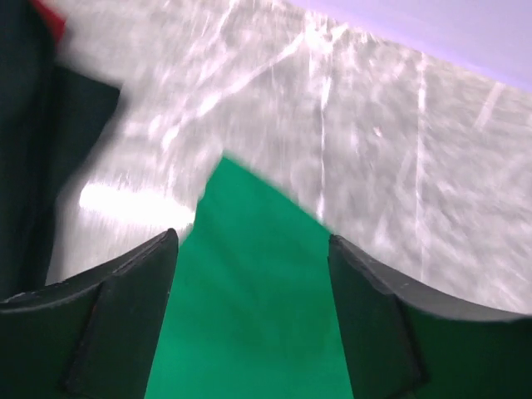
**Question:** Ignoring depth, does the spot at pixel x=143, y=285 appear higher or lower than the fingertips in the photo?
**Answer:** lower

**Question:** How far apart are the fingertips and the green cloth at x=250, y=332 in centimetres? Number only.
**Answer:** 15

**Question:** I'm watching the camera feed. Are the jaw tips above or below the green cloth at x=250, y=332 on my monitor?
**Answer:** above

